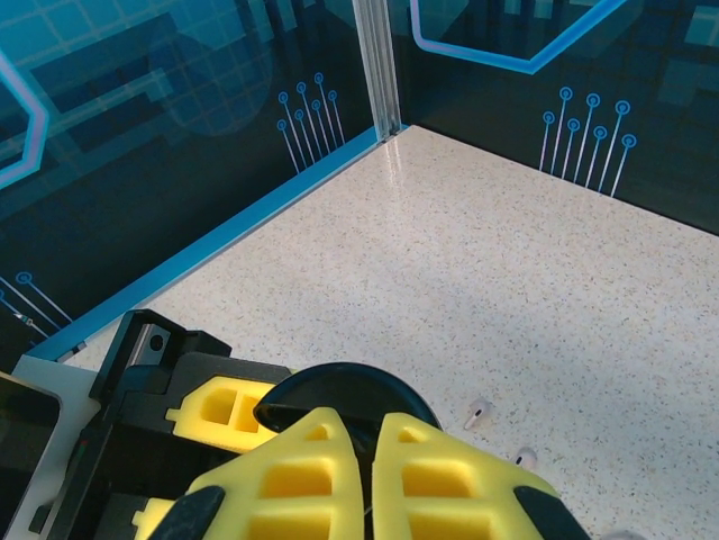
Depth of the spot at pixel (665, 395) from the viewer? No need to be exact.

The camera is 415mm from the spot at pixel (665, 395).

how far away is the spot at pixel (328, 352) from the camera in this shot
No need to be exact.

515mm, roughly.

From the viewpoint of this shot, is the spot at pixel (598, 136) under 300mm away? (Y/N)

N

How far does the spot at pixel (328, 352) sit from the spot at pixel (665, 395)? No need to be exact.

Straight line: 344mm.

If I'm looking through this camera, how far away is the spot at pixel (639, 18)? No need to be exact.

Close to 464mm.

